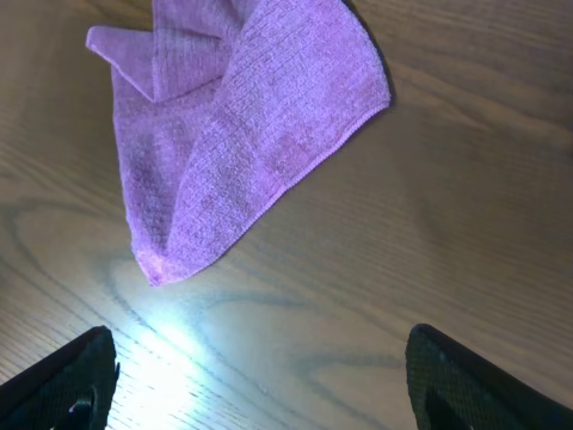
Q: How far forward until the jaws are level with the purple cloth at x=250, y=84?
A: 26.9 cm.
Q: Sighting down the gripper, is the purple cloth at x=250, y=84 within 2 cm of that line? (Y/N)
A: N.
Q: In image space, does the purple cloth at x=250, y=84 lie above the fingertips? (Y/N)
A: Y.
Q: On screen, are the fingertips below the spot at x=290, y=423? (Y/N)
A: N.
